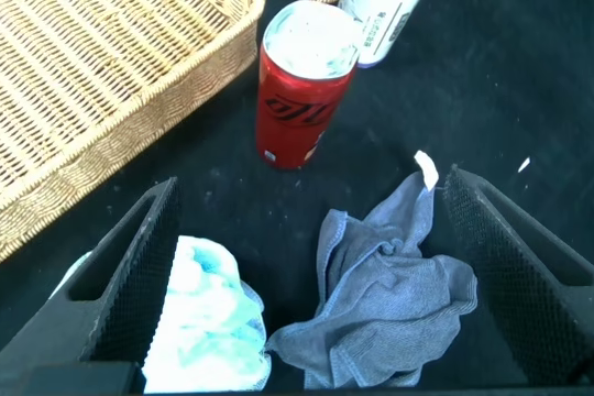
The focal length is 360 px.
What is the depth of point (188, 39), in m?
0.344
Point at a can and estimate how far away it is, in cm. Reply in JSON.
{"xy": [309, 48], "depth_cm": 19.4}
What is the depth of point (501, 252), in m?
0.090
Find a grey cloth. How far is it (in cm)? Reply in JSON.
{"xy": [383, 329], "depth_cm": 26.7}
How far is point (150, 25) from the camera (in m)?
0.341
